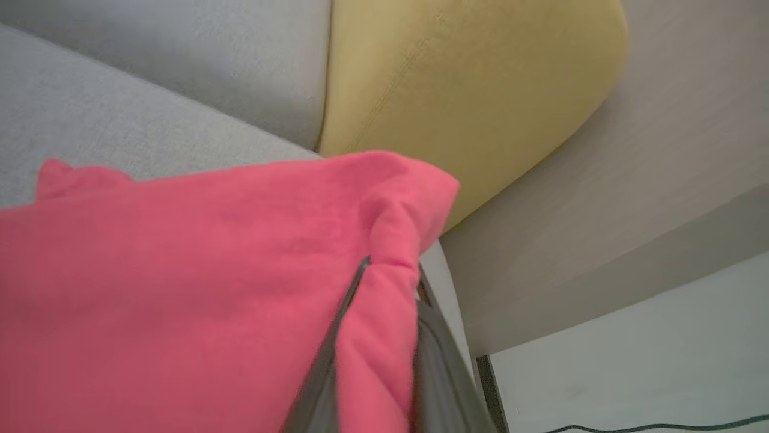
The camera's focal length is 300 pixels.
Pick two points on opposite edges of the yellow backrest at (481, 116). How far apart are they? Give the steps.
Physical span ≈ 40.1 cm
Edges: (324, 116), (590, 116)
Apparent span = 590 - 324 = 266 px
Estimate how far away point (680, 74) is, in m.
0.365
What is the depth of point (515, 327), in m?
0.601
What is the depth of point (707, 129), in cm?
33.6
